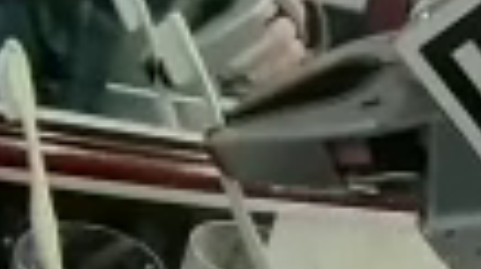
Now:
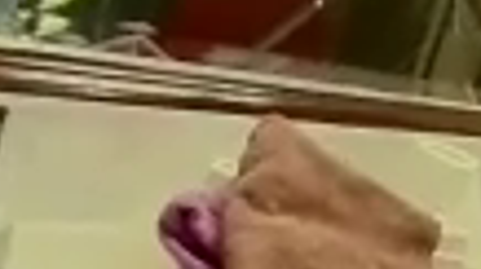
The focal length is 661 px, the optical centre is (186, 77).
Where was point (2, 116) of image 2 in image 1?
[271, 223]
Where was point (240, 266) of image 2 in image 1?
out of view
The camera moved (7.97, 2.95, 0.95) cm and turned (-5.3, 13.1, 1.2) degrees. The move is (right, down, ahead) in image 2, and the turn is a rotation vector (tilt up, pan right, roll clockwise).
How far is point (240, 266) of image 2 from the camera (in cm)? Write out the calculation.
In image 1: out of view, so can't triangulate
Depth ≈ 32.2 cm
